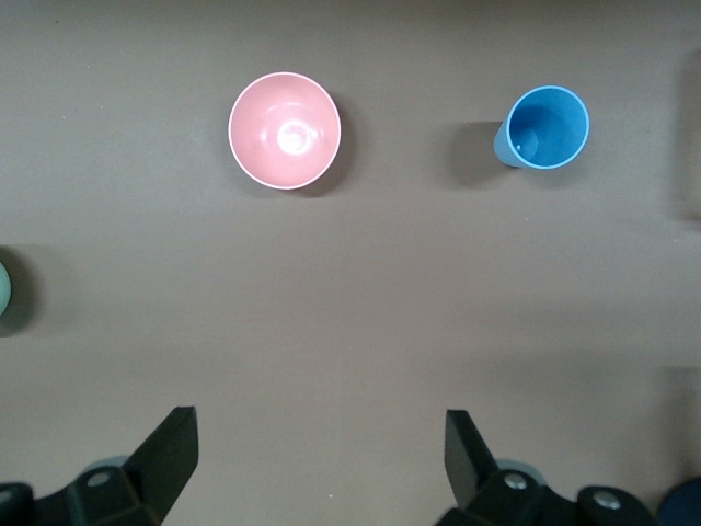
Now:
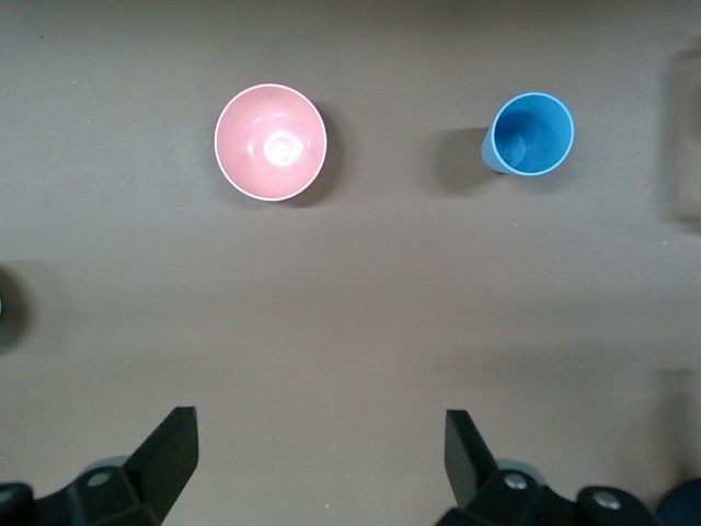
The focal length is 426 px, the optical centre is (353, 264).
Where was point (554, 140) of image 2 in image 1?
[568, 135]
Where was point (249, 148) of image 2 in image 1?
[262, 136]
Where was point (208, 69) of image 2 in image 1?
[223, 57]
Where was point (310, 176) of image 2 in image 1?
[323, 166]
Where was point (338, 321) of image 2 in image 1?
[347, 312]
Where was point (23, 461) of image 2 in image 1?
[28, 445]
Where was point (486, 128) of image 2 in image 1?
[500, 122]
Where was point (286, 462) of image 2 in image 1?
[291, 452]
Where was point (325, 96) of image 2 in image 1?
[340, 87]
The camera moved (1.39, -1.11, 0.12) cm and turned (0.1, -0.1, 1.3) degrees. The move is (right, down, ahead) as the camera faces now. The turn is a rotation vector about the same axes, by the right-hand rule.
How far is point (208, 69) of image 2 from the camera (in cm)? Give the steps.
Same point in image 1: (223, 57)
Lens distortion: small
With the camera's turn undone = (223, 57) rotated by (-0.1, 0.1, -1.3) degrees = (219, 61)
Parallax in x = 219 - 208 = 11 px
Pixels from centre = 219 - 353 = -134 px
Depth = (focal length · move right - pixels from centre · move ahead) / parallax = (426 · 1.39 - (-134) · 0.12) / 11 = (592.14 - (-16.08)) / 11 = 608.22 / 11 = 55.3 cm
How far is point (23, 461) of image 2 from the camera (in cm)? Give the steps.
Same point in image 1: (28, 445)
Lens distortion: small
With the camera's turn undone = (28, 445) rotated by (-0.1, 0.1, -1.3) degrees = (33, 453)
Parallax in x = 33 - 23 = 10 px
Pixels from centre = 33 - 353 = -320 px
Depth = (focal length · move right - pixels from centre · move ahead) / parallax = (426 · 1.39 - (-320) · 0.12) / 10 = (592.14 - (-38.4)) / 10 = 630.54 / 10 = 63.1 cm
